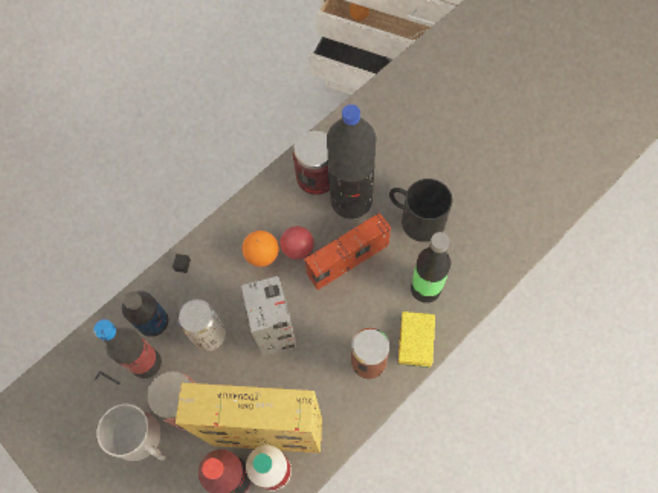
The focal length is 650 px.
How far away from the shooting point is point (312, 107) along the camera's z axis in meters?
2.36

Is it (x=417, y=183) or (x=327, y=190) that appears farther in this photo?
(x=327, y=190)

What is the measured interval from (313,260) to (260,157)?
113.3 centimetres

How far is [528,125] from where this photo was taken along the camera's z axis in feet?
4.67

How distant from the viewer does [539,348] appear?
197.1 cm

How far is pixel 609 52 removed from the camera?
4.902 feet

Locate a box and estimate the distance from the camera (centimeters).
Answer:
(269,315), 109.6 centimeters

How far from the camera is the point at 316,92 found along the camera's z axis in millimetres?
2382

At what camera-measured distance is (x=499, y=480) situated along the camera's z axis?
1823 millimetres

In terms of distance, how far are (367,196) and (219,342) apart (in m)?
0.40

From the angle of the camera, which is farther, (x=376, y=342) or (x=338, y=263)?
(x=338, y=263)

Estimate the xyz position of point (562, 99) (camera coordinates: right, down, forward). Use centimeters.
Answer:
(51.7, -32.4, 144.7)

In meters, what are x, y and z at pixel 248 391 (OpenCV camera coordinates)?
(-0.117, 0.210, 0.934)

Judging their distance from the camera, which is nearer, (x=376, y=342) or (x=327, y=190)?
(x=376, y=342)

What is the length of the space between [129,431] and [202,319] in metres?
0.26

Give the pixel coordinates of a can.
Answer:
(202, 325)

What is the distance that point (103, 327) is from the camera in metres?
1.03

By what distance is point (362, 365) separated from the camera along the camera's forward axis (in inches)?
44.07

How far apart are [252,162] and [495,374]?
3.531ft

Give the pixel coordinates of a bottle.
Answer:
[223, 473]
